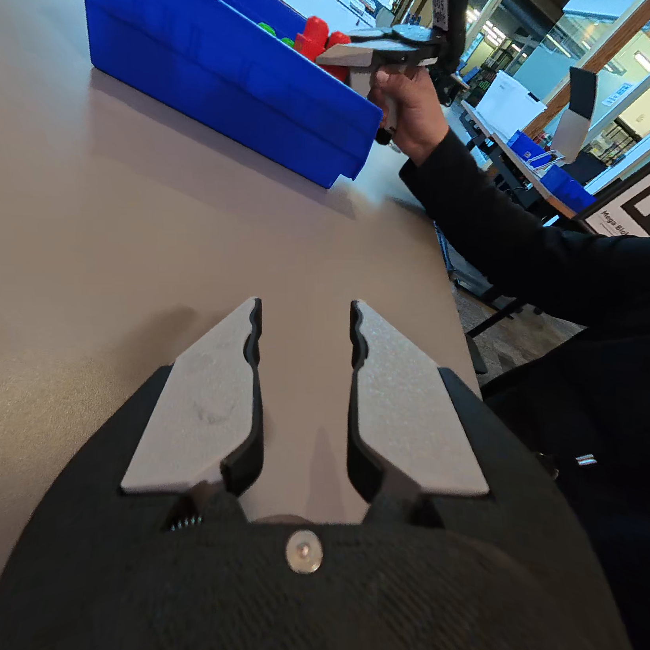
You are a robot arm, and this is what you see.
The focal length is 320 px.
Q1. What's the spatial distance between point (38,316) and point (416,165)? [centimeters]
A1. approximately 49.1 centimeters

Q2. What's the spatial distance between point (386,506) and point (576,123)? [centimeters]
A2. approximately 277.6 centimeters

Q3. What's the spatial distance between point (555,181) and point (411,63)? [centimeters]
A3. approximately 203.2 centimeters

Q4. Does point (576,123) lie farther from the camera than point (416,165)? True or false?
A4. true

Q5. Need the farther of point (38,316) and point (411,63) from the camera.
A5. point (411,63)

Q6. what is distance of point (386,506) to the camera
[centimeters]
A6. approximately 5.9 centimeters

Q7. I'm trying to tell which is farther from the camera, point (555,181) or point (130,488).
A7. point (555,181)

